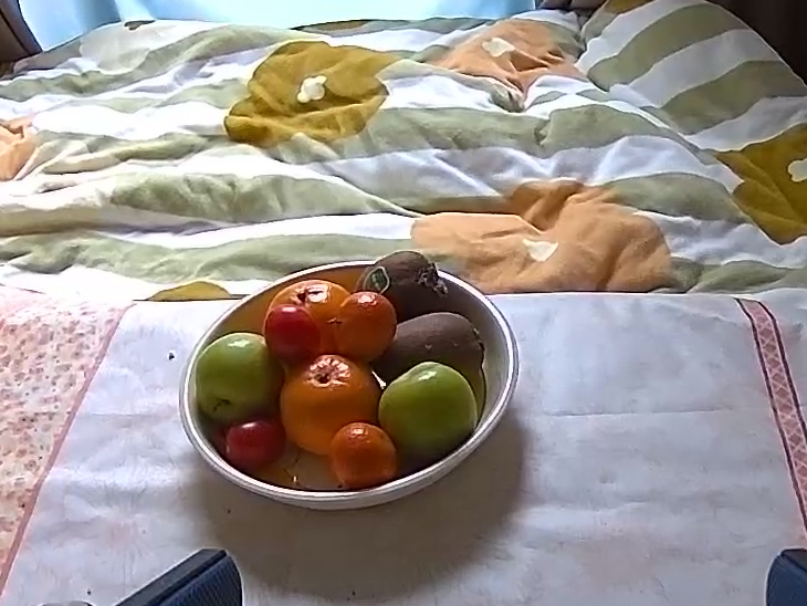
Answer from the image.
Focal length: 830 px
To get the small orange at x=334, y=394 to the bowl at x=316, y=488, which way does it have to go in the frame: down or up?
down
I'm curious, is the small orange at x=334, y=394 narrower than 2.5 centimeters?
no
